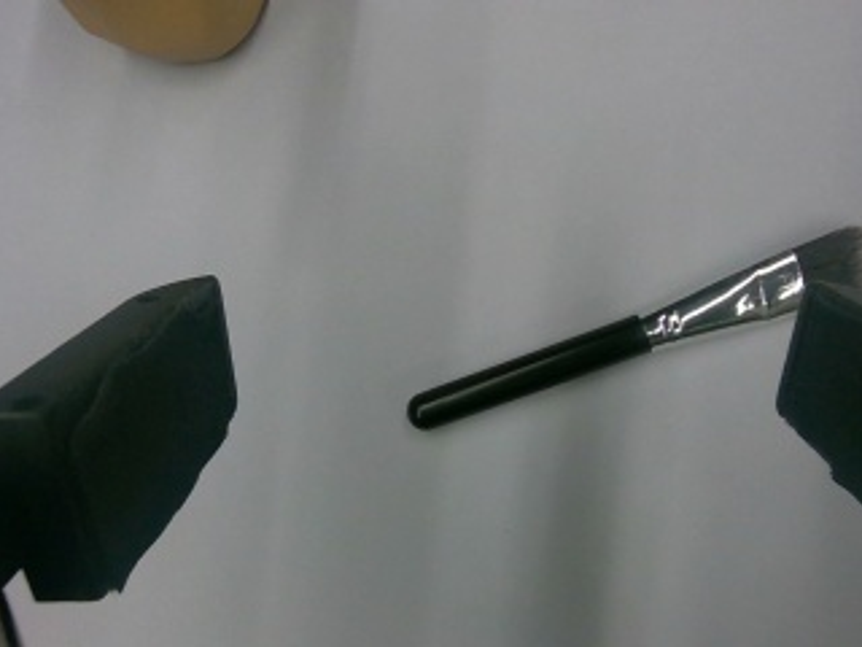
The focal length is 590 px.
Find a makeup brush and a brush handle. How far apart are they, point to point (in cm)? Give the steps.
Makeup brush: at (758, 292), depth ≈ 17.0 cm
Brush handle: at (615, 343), depth ≈ 17.1 cm
Gap across the image ≈ 4.4 cm
Depth gap = 17.1 − 17.0 = 0.1 cm
Total distance = √(gap across the image² + depth gap²) = √(4.4² + 0.1²) = 4.4 cm
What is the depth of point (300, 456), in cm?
19.6
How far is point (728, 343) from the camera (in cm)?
17.3
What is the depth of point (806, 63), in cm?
17.5
